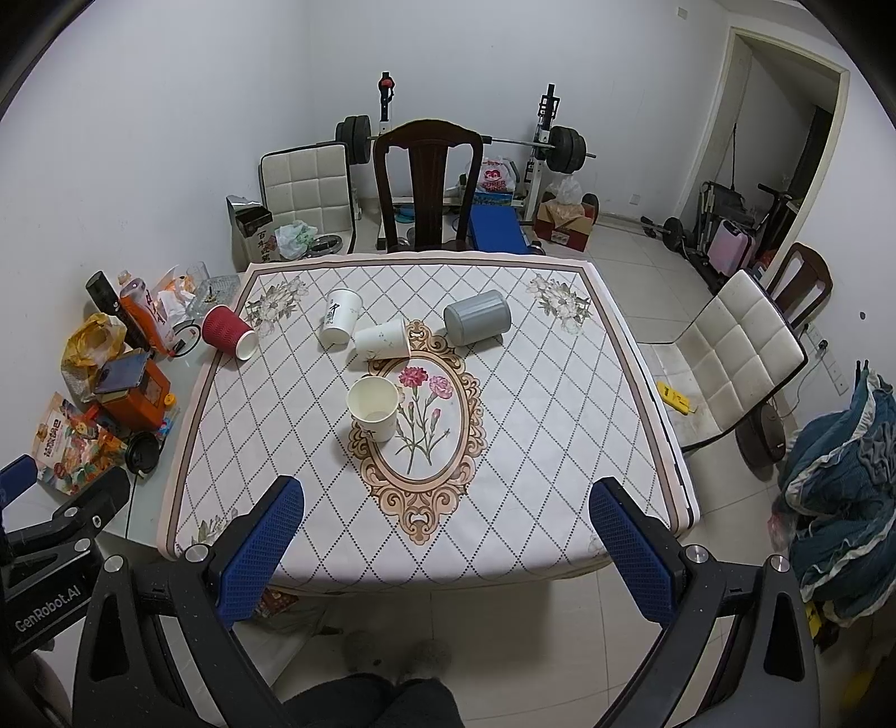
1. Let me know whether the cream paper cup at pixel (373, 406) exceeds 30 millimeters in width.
yes
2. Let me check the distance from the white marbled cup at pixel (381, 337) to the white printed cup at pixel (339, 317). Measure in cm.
10.1 centimeters
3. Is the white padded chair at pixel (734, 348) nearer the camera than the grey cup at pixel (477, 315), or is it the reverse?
the grey cup
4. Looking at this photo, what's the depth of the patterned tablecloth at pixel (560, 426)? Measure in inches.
21.9 inches
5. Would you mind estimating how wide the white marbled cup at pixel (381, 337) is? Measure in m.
0.061 meters
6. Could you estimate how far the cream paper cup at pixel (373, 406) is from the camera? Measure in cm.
48.9 centimeters
